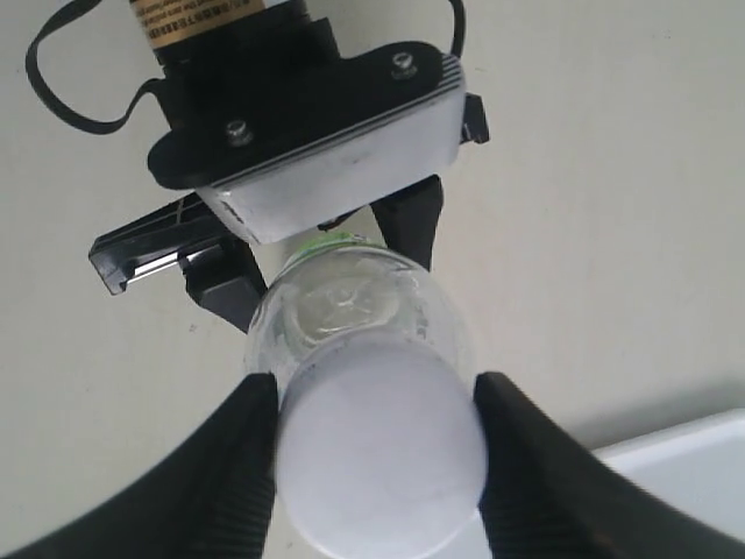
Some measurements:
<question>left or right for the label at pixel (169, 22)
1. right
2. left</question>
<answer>2</answer>
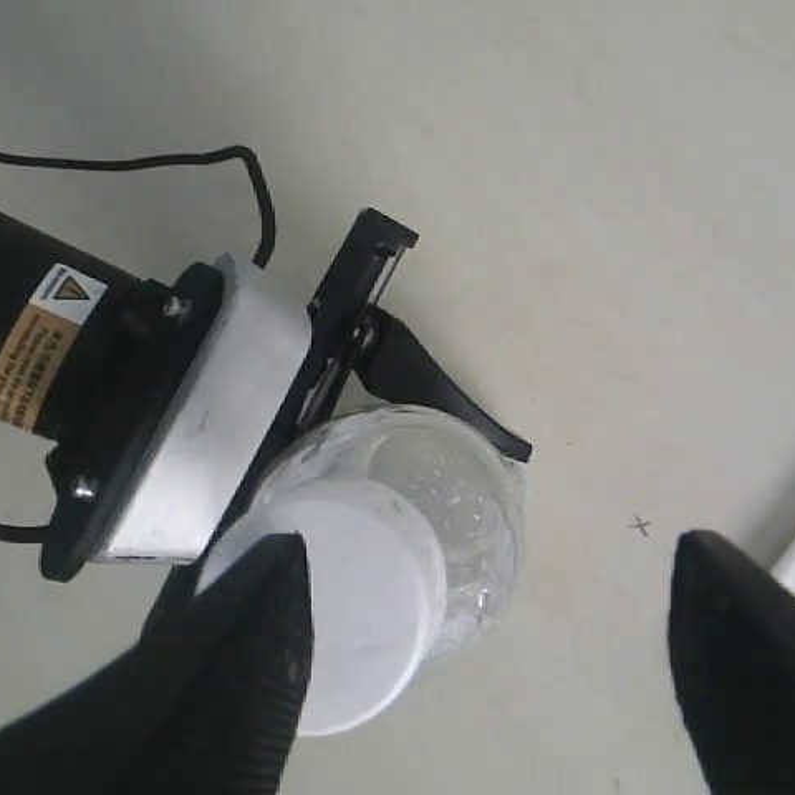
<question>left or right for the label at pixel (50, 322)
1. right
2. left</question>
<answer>2</answer>
